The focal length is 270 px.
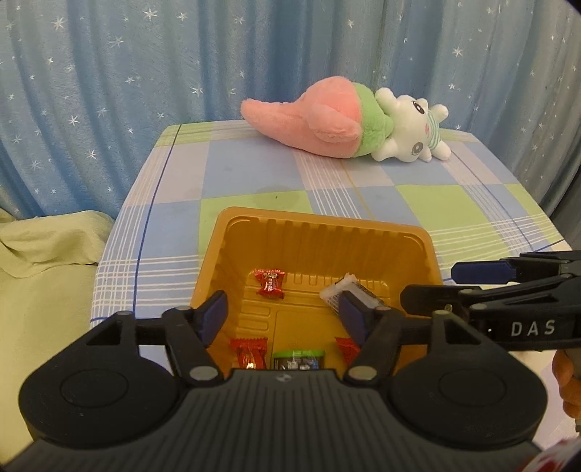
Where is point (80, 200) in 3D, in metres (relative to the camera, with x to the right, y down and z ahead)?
(-0.679, -0.098, 0.714)

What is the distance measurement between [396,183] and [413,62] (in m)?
0.419

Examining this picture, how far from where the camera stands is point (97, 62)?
0.419m

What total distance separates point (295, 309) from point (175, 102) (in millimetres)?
532

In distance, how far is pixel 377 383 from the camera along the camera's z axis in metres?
0.056

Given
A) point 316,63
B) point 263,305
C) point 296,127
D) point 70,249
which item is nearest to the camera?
point 263,305

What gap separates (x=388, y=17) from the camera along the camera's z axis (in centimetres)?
41.8

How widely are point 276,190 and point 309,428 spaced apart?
0.356 meters

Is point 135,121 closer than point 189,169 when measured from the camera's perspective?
No

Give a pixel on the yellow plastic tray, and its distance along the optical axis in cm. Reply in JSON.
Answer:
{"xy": [319, 232], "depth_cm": 25.9}

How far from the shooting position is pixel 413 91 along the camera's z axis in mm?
606

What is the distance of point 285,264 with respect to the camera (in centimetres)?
28.3

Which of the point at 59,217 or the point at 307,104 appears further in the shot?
the point at 59,217

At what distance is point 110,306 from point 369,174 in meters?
0.413

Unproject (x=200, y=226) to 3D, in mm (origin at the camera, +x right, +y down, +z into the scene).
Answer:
(-106, -5, 334)

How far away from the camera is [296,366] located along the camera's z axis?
204 millimetres

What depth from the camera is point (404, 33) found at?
47.7 cm

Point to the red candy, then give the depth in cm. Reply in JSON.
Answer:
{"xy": [269, 284], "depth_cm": 26.1}

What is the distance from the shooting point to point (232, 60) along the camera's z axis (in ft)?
1.626
